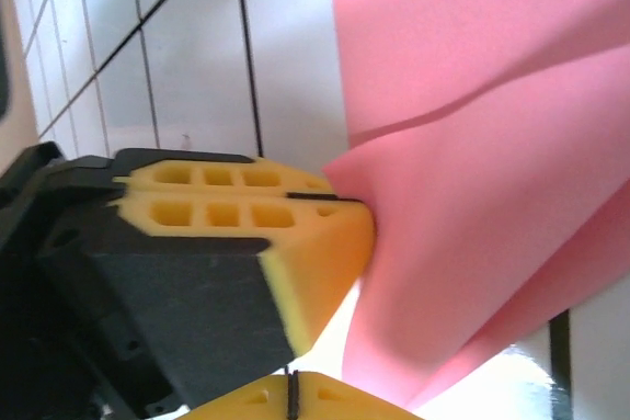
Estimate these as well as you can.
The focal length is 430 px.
horizontal and vertical gripper correction for the pink sheet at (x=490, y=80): right 0.041 m, then up 0.062 m
axial distance tip to the pink sheet: 0.027 m
